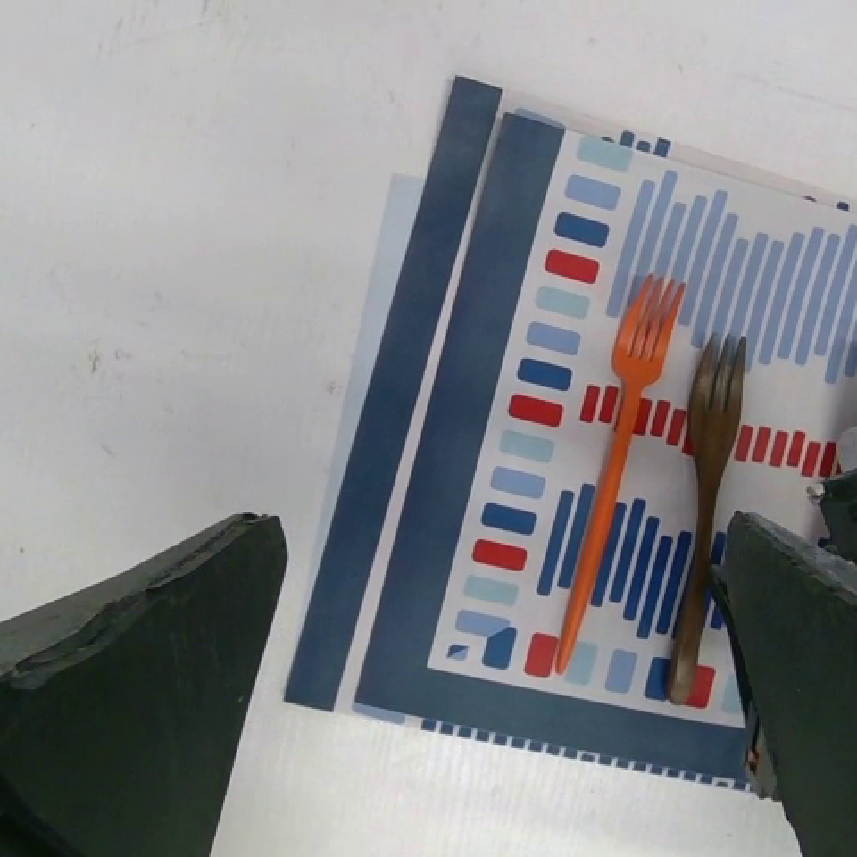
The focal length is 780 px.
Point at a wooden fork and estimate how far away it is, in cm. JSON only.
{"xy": [706, 481], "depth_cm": 34.4}
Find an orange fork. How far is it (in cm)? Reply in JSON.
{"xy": [615, 468], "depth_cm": 33.8}
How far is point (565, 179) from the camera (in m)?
0.34
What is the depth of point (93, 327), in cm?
32.0
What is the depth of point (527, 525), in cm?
34.0
